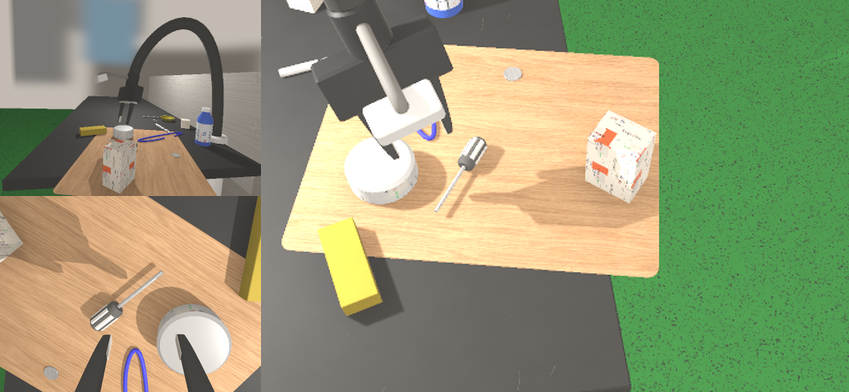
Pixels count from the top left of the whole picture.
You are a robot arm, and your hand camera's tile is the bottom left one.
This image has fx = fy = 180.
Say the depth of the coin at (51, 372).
roughly 11.4 in
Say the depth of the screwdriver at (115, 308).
roughly 8.6 in
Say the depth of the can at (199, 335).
roughly 7.5 in
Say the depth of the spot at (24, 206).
roughly 9.1 in
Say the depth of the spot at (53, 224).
roughly 9.0 in
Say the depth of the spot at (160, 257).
roughly 8.3 in
